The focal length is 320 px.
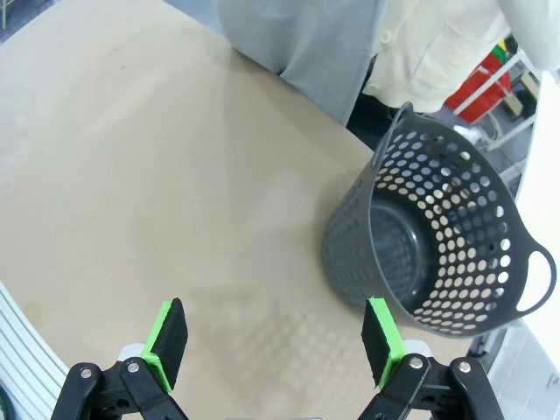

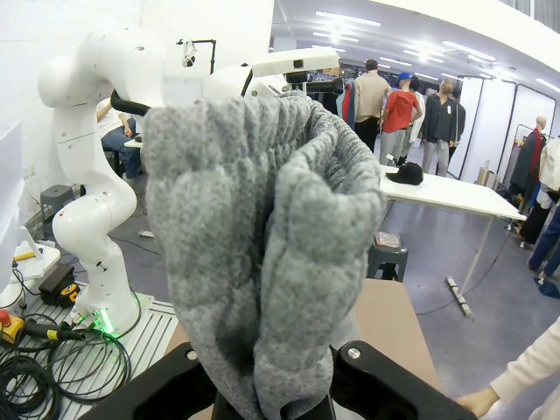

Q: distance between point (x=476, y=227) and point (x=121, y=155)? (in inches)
163.6
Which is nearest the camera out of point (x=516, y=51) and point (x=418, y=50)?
point (x=516, y=51)
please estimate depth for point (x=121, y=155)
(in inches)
105.1
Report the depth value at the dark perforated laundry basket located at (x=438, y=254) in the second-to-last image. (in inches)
19.4
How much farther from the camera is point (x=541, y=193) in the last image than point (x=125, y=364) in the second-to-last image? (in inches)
106.5
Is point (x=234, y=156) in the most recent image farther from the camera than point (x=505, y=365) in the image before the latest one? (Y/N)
N
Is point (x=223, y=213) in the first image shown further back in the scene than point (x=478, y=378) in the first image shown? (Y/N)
Y
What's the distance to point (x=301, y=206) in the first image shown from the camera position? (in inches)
19.4
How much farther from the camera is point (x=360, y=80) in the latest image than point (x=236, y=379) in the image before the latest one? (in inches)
132.5
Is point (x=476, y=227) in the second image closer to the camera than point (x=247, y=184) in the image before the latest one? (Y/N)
N
